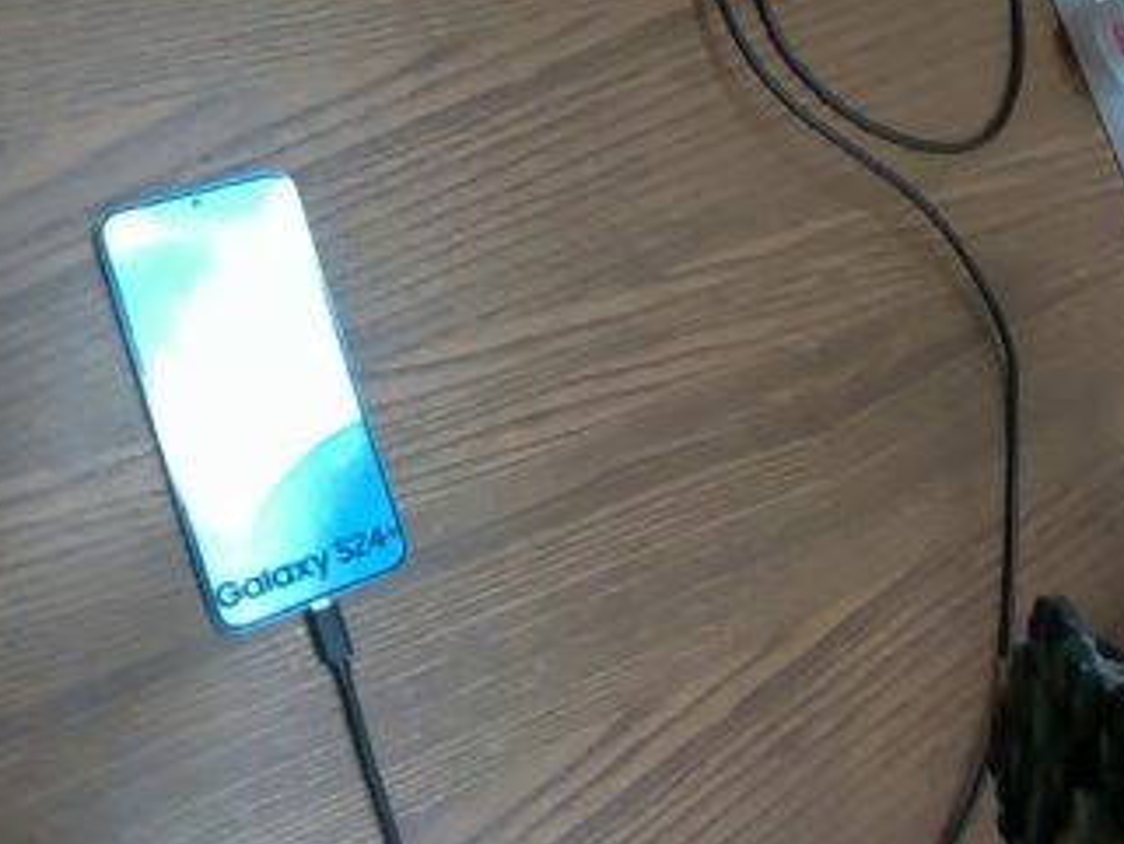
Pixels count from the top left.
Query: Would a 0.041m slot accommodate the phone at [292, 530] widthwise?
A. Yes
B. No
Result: B.
